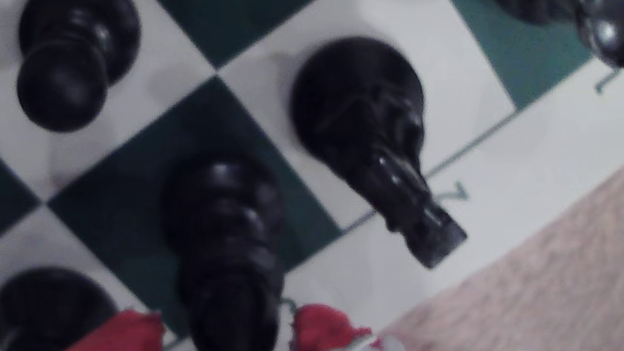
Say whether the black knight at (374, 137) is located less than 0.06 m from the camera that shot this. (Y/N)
N
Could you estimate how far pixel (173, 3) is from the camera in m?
Around 0.12 m.
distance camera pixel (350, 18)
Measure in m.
0.12 m or so.
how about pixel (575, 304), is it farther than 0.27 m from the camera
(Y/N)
N
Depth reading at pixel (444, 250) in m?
I'd say 0.10 m.
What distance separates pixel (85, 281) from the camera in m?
Approximately 0.14 m.
